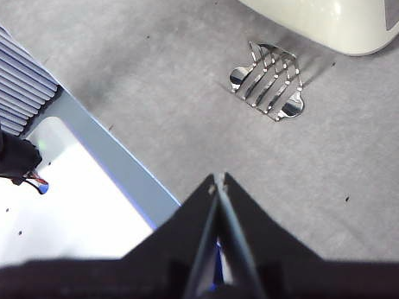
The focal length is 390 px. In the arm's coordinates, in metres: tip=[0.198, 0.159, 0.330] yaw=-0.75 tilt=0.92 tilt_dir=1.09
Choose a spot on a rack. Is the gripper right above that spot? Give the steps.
Rack: pixel (269, 81)
Going straight down, the gripper lands at: (324, 286)
Error right in the image ≈ -0.038 m
Error up in the image ≈ 0.239 m
Image right, in the arm's axes = (cos(yaw), sin(yaw)) = (cos(-0.75), sin(-0.75)) = (0.732, -0.682)
Image up, in the arm's axes = (-sin(yaw), cos(yaw)) = (0.682, 0.732)
Move = error right × image right + error up × image up = -0.038 × (0.732, -0.682) + 0.239 × (0.682, 0.732) = (0.135, 0.201) m
Goal = tip + move = (0.198, 0.159) + (0.135, 0.201) = (0.333, 0.360) m
Distance to move = √(0.135² + 0.201²) = 0.242 m
Lined up (within 0.02 m)? 0.242 ≥ 0.02, so no
